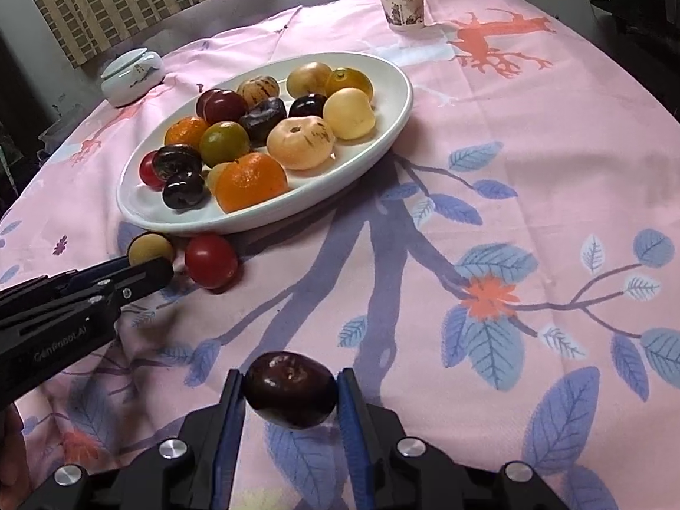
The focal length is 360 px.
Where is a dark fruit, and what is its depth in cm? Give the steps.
Location: (289, 388)
Edge pixels: (248, 370), (332, 409)
Size in the image = sqrt((332 - 248)^2 + (409 - 370)^2) = 93 px
True size: about 3.0 cm
Depth = focal length * true size / size in the image = 360 * 3.0 / 93 = 11.6 cm
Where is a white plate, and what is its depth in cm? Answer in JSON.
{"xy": [393, 82], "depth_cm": 24.7}
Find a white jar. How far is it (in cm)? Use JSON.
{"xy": [135, 72], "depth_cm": 54.9}
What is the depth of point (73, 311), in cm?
12.2
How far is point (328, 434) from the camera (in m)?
0.145
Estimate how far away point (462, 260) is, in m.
0.170
